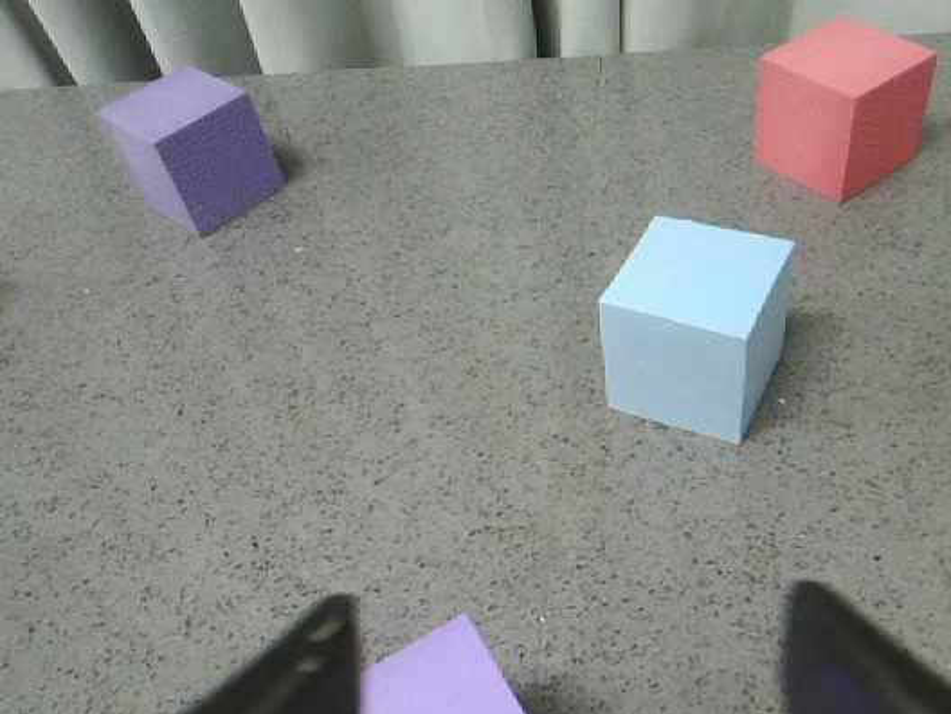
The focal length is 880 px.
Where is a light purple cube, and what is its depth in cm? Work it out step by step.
Pixel: (190, 136)
Opposite edges: (137, 181), (257, 115)
Size in the image = √((257 − 137)² + (181 − 115)²) = 137 px
Physical size ≈ 7.8 cm
Depth = focal length × physical size / size in the image = 880 × 7.8 / 137 = 50.1 cm
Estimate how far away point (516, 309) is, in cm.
43.3
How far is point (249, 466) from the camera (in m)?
0.383
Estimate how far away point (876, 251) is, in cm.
43.4
